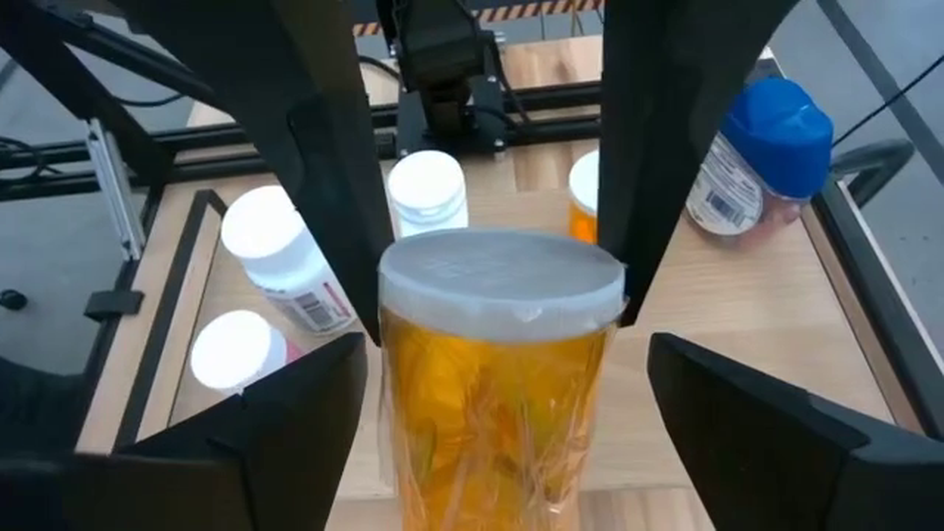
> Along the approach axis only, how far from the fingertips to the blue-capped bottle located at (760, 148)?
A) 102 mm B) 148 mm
B
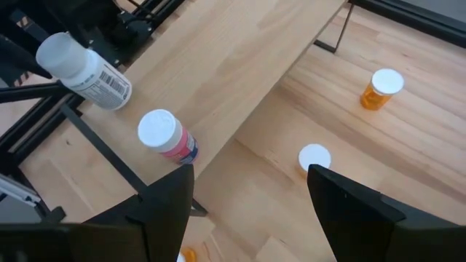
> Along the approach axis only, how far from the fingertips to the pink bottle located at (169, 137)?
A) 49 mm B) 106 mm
B
